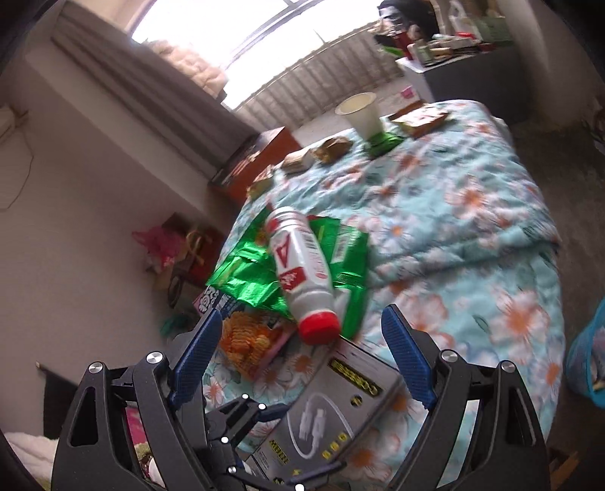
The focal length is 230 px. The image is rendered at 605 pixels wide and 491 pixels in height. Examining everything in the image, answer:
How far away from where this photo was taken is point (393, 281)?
9.39 inches

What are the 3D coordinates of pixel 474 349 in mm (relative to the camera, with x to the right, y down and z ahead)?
(152, 87, 146)

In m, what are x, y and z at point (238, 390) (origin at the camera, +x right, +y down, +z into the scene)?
(-0.090, 0.206, 0.286)

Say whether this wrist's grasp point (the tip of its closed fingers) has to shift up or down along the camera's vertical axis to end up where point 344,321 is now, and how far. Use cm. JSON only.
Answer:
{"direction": "down", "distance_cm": 4.0}

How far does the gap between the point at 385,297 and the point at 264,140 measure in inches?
43.14

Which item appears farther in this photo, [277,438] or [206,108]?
[206,108]

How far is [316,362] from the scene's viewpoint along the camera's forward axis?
244mm

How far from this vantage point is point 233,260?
0.337 metres

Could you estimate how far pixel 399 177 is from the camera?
0.291m

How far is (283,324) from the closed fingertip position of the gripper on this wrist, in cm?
15.8

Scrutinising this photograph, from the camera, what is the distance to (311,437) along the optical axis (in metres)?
0.169

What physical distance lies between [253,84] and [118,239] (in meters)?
1.850

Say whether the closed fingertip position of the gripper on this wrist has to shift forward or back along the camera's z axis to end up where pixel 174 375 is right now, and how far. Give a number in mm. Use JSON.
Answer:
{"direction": "back", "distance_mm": 63}

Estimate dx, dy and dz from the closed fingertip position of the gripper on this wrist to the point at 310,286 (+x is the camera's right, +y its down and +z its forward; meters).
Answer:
(0.009, 0.000, 0.096)

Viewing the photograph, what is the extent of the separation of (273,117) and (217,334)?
252.5 cm

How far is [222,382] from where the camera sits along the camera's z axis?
0.312 m

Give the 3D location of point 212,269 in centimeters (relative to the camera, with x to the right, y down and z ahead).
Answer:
(-52.9, 12.1, 134.4)

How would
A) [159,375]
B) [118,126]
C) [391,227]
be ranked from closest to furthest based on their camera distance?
1. [159,375]
2. [391,227]
3. [118,126]

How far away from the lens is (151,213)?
127.9 cm

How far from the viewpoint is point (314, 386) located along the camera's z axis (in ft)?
0.661

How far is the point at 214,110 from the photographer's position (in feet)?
3.750

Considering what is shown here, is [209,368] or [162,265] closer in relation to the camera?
[209,368]

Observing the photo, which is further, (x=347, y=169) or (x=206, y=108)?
(x=206, y=108)

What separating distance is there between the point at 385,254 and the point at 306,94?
225.5 cm

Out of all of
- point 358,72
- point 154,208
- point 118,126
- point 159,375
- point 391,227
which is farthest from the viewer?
point 358,72

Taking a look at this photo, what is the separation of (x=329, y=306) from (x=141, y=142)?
1.432 m

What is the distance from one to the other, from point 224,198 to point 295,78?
1.388 metres
